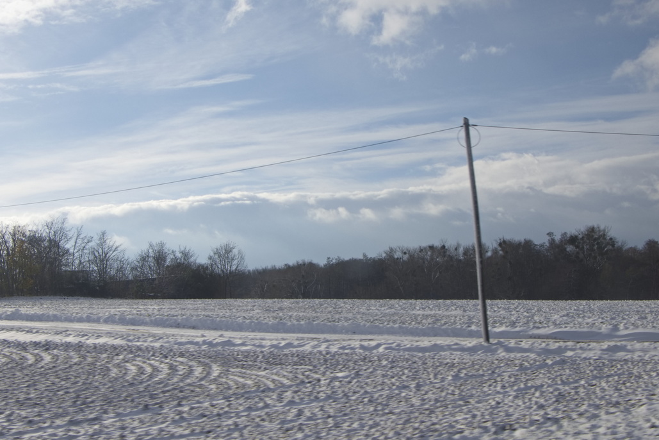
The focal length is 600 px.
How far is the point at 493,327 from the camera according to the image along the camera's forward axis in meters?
22.1

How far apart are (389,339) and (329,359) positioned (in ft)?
15.6

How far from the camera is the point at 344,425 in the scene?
8.18m

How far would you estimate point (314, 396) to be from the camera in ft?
34.3

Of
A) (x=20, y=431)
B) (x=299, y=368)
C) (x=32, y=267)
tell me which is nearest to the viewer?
(x=20, y=431)

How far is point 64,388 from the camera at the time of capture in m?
11.3

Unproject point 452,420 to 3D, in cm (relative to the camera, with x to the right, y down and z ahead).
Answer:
(172, 280, 828)

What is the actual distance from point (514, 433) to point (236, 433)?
141 inches

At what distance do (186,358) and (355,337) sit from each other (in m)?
6.71

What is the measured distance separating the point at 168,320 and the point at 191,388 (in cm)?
1643

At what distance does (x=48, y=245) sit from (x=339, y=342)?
2424 inches

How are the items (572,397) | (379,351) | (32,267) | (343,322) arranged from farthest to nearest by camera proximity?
1. (32,267)
2. (343,322)
3. (379,351)
4. (572,397)

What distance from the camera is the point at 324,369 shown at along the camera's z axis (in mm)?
13587

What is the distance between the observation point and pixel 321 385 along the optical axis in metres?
11.5

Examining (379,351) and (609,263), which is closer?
(379,351)

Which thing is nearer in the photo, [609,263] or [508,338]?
[508,338]

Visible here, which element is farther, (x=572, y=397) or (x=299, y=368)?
(x=299, y=368)

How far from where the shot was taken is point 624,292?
6695 centimetres

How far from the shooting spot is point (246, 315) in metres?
28.9

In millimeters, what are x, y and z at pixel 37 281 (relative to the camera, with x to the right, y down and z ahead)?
(-30393, 6392, 63281)

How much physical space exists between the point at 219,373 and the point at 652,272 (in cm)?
6633

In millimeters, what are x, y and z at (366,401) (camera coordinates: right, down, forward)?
(606, 2999, 9871)

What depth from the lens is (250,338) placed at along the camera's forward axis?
67.8 ft
